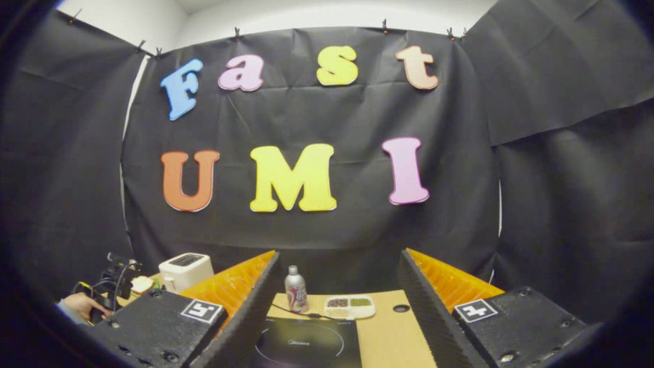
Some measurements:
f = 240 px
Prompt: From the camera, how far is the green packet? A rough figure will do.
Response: not visible

Prompt: Give the depth of the compartment dish relative to the camera. A rough figure will do.
Response: 0.67 meters

